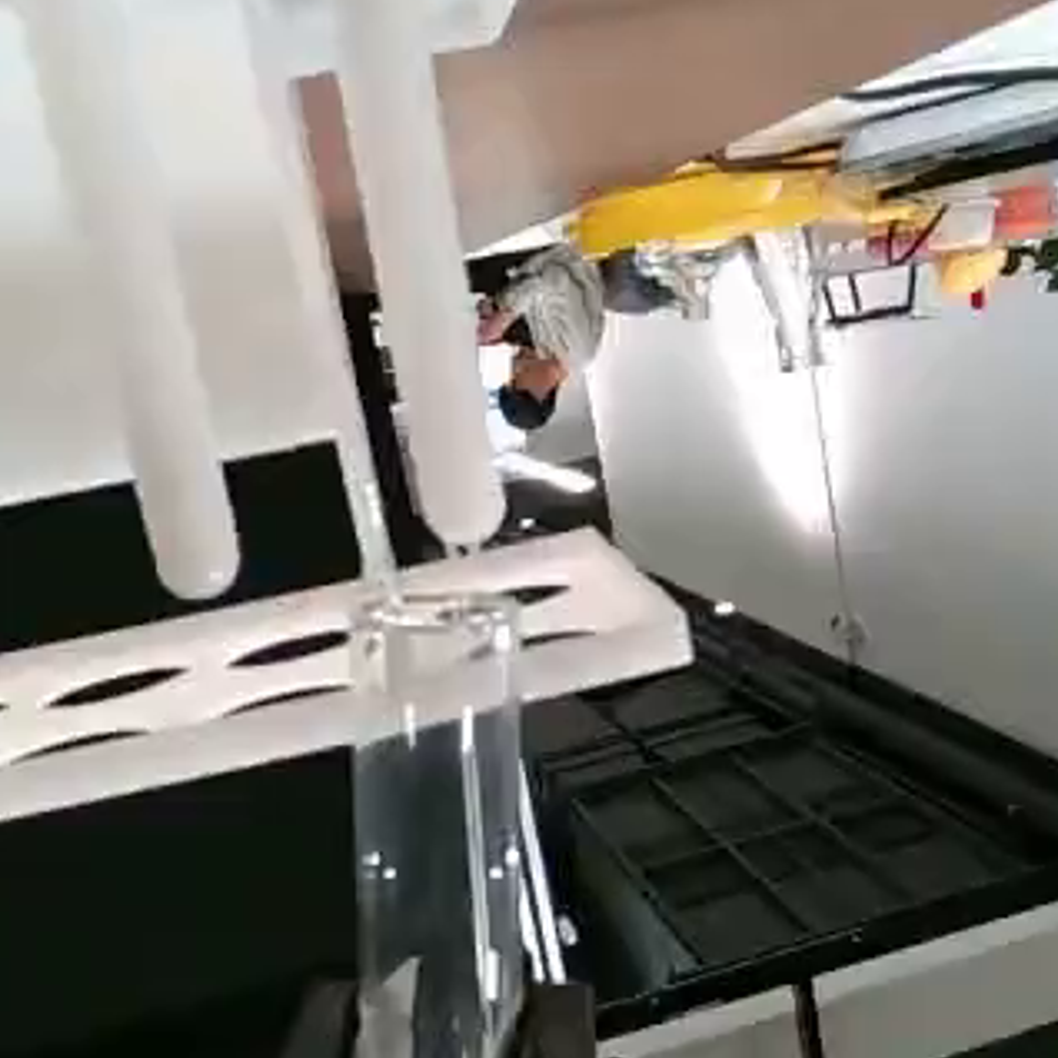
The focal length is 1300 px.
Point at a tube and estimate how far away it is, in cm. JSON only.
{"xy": [437, 753], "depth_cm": 13.7}
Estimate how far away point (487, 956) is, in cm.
13.9
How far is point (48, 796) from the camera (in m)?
0.15
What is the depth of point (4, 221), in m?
0.17
